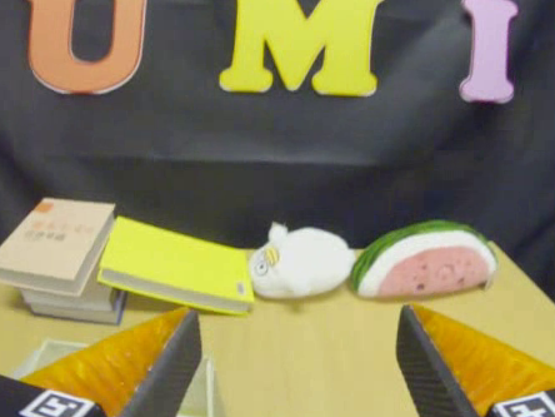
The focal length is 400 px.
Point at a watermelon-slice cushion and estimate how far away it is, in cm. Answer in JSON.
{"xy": [426, 261], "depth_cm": 66.7}
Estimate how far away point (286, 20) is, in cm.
80.2
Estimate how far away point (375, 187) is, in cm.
93.0
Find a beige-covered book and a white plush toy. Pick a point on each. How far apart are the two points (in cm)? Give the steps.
Beige-covered book: pixel (51, 244), depth: about 53.5 cm
White plush toy: pixel (300, 261), depth: about 66.2 cm
Gap in the image plane: about 39.9 cm
Depth gap = 66.2 - 53.5 = 12.7 cm
Total distance = sqrt(gap in the image plane^2 + depth gap^2) = sqrt(39.9^2 + 12.7^2) = 41.9 cm
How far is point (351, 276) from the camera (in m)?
0.721
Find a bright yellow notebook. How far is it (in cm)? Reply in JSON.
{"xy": [174, 264], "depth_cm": 60.9}
